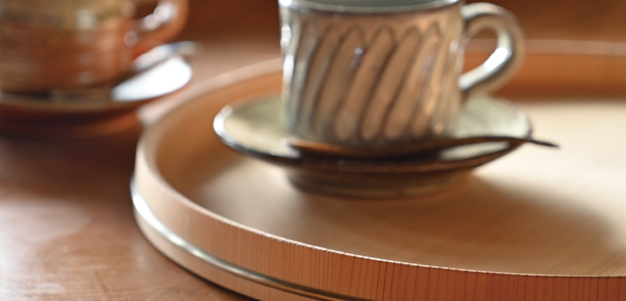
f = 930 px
The camera is separated from the glazed ceramic saucer located at (x=384, y=172) by 39.7 cm.
Along the camera's viewing axis, the spot at (x=452, y=53) is 42.4 cm out.
In the real scene, the glazed ceramic saucer located at (x=384, y=172) and the spot at (x=602, y=161) are separated by 13.2 cm, point to point.
